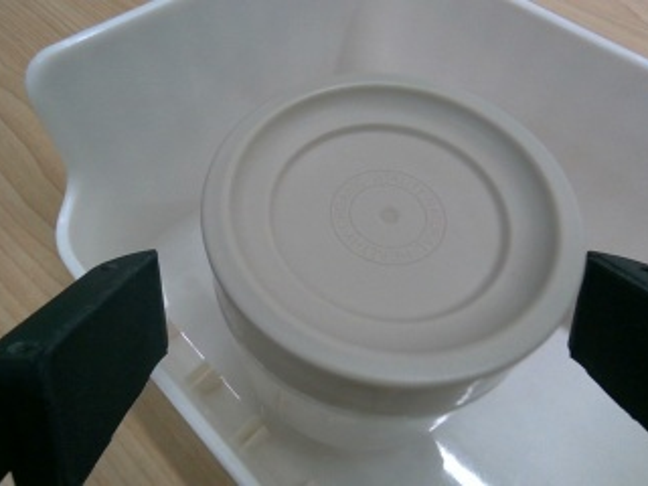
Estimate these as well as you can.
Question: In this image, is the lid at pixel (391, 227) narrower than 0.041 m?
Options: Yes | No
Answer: No

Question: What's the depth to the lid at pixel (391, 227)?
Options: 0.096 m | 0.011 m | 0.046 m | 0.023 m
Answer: 0.096 m

